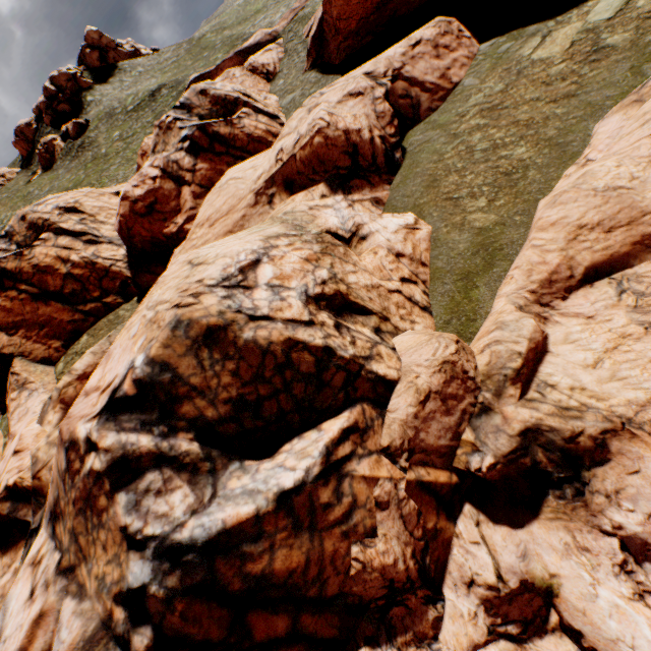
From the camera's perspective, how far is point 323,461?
6969mm

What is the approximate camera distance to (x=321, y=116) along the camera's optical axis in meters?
16.0

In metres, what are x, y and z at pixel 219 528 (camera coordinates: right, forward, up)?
(-1.99, 6.10, -3.80)

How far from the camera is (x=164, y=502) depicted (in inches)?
257

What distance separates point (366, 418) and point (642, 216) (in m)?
8.59

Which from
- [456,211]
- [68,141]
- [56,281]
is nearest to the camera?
[456,211]

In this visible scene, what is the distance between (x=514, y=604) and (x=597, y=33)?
74.3 ft

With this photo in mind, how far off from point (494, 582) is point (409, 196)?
14038mm

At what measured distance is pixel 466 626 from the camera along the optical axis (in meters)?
6.72

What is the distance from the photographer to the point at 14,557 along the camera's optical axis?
13.9 meters

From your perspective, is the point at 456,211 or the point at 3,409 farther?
the point at 3,409

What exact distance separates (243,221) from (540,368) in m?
15.5

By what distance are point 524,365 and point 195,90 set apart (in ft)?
96.9

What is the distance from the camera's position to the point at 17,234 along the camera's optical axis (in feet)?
83.8

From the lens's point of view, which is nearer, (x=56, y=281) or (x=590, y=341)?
(x=590, y=341)

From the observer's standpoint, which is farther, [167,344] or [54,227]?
[54,227]

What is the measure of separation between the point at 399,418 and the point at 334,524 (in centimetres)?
264

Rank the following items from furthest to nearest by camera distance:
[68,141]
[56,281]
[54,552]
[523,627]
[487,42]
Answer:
[68,141] → [56,281] → [487,42] → [54,552] → [523,627]

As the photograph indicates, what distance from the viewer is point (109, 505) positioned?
21.5 feet

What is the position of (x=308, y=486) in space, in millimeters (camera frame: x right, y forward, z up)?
(-339, 6566, -3252)

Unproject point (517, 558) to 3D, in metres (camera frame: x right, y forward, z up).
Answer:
(3.92, 6.66, -4.77)

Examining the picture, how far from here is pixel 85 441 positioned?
7137 mm

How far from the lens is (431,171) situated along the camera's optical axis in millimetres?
15352
